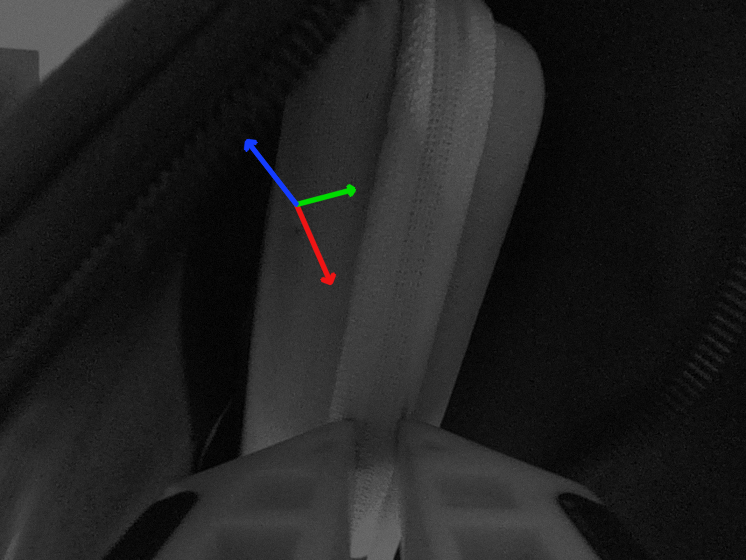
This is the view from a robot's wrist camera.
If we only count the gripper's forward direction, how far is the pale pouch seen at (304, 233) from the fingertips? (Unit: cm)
1.4
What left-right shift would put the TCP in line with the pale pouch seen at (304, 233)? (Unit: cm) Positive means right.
-1.4
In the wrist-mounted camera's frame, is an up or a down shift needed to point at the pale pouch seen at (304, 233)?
up
